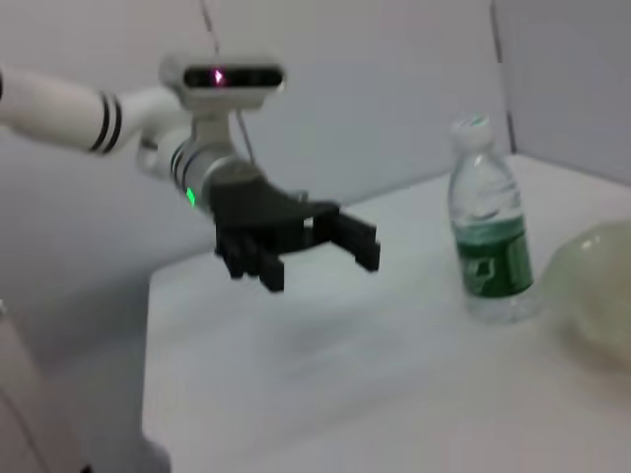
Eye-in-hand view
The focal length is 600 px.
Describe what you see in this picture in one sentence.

A white robot arm with an open black gripper hovers over a white table, with a clear green-labelled bottle and a pale, rounded bowl-like object to the right.

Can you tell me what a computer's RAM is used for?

RAM temporarily holds the data and programs a computer is currently using so it can reach them quickly.

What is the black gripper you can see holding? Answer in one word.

Nothing

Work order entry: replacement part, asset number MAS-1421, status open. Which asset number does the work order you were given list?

The work order lists asset number MAS-1421.

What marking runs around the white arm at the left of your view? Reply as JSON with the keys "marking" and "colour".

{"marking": "stripes", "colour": "black"}

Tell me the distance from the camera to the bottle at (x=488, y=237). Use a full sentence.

The bottle at (x=488, y=237) has a depth from the camera of 49.1 cm.

